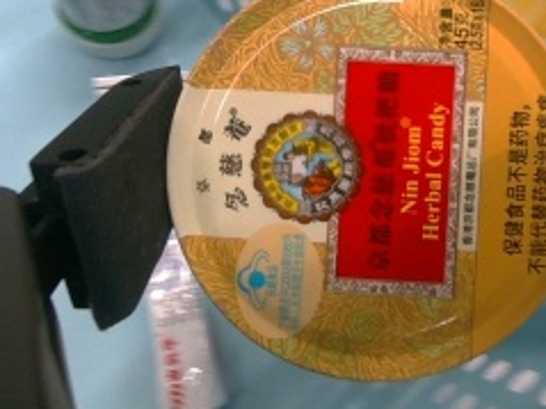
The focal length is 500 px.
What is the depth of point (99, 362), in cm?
17.3
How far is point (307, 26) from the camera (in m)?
0.07
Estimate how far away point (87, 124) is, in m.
0.07
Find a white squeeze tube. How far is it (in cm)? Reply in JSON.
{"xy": [190, 391], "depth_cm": 15.6}
